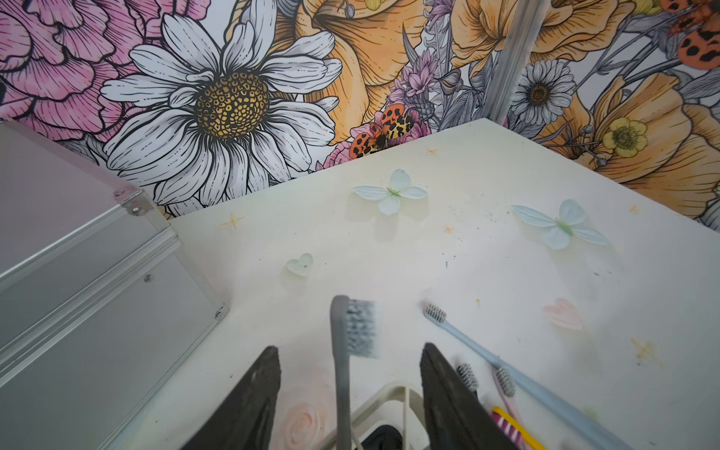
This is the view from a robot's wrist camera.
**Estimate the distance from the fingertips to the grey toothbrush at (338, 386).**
0.4 inches

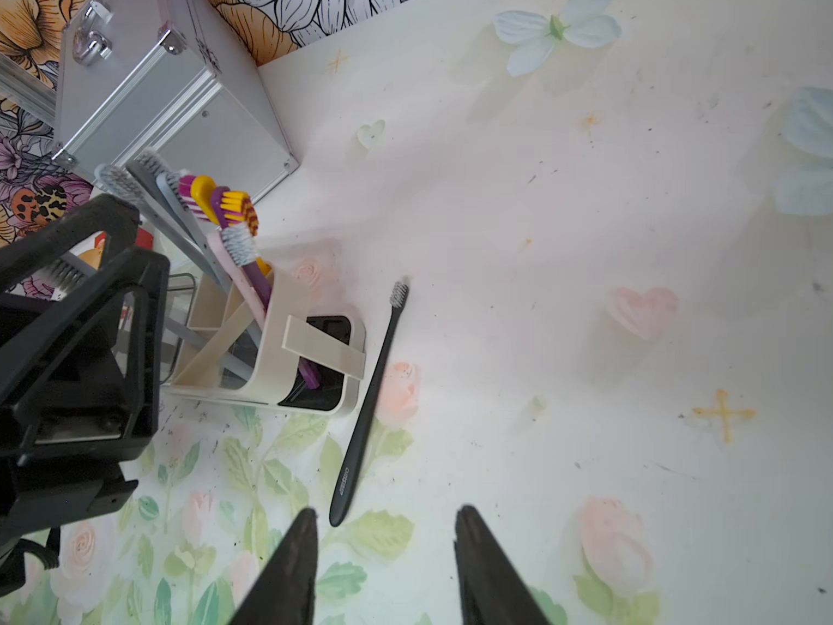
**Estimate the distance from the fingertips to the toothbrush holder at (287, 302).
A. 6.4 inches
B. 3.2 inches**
A

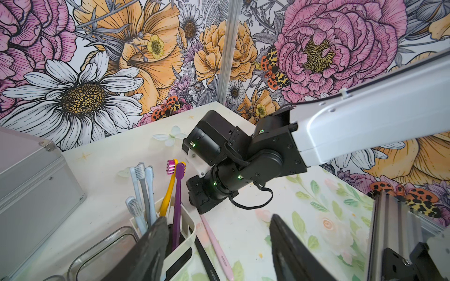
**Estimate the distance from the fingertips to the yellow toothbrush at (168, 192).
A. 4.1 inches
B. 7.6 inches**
B

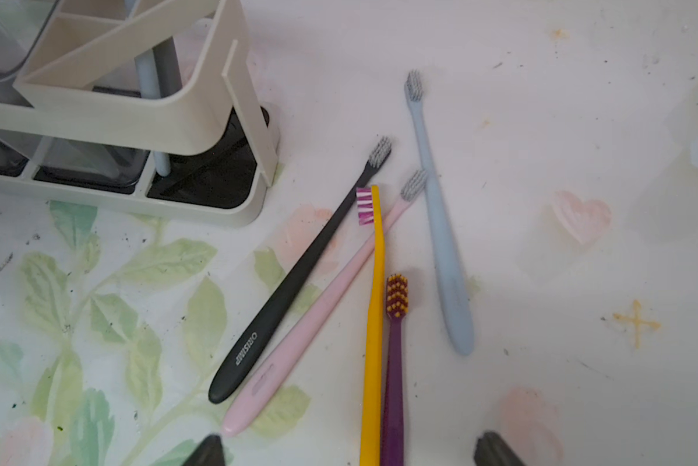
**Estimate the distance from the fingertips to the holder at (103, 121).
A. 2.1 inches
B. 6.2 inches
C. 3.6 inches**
B

